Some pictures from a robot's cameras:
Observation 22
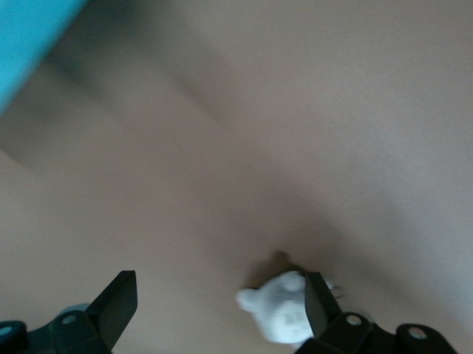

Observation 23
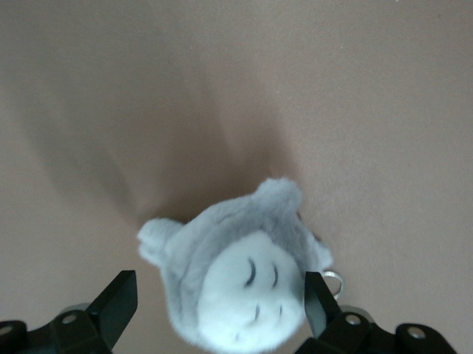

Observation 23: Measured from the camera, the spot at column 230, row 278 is 0.135 m away.
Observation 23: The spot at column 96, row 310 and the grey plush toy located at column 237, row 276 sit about 0.061 m from each other.
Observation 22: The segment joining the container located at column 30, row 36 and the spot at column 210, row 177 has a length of 0.202 m.
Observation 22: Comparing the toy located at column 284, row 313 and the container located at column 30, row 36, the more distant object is the toy.
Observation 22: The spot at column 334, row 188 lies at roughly 0.328 m from the camera.
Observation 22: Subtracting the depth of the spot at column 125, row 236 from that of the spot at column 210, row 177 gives -0.051 m.
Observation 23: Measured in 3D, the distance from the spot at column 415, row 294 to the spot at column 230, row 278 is 0.151 m.
